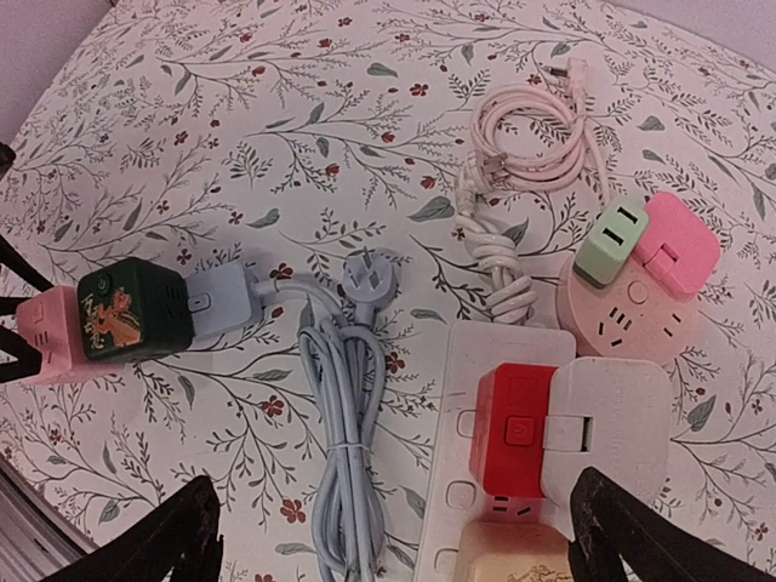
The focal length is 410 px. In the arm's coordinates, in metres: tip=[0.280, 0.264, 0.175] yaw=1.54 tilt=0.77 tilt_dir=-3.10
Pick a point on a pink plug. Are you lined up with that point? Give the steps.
Pink plug: at (46, 318)
Spot straight below the gripper: (412, 456)
Offset right in the image: about -0.234 m
Offset up in the image: about 0.075 m
Image right, in the arm's axes = (cos(yaw), sin(yaw)) = (cos(1.54), sin(1.54)) = (0.031, 1.000)
Image up, in the arm's axes = (-sin(yaw), cos(yaw)) = (-1.000, 0.031)
Move = offset right * image right + offset up * image up = -0.234 * (0.031, 1.000) + 0.075 * (-1.000, 0.031) = (-0.082, -0.232) m
Goal = tip + move = (0.280, 0.264) + (-0.082, -0.232) = (0.198, 0.032) m
Length of the move = sqrt((-0.082)^2 + (-0.232)^2) = 0.246 m
Lined up (within 0.02 m)? 0.246 >= 0.02, so no
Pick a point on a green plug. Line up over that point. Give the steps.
Green plug: at (615, 233)
Spot straight below the gripper: (412, 456)
Offset right in the image: about 0.119 m
Offset up in the image: about 0.112 m
Image right, in the arm's axes = (cos(yaw), sin(yaw)) = (cos(1.54), sin(1.54)) = (0.031, 1.000)
Image up, in the arm's axes = (-sin(yaw), cos(yaw)) = (-1.000, 0.031)
Move = offset right * image right + offset up * image up = 0.119 * (0.031, 1.000) + 0.112 * (-1.000, 0.031) = (-0.108, 0.122) m
Goal = tip + move = (0.280, 0.264) + (-0.108, 0.122) = (0.172, 0.386) m
Length of the move = sqrt((-0.108)^2 + 0.122^2) = 0.163 m
Already lined up (within 0.02 m)? 0.163 >= 0.02, so no
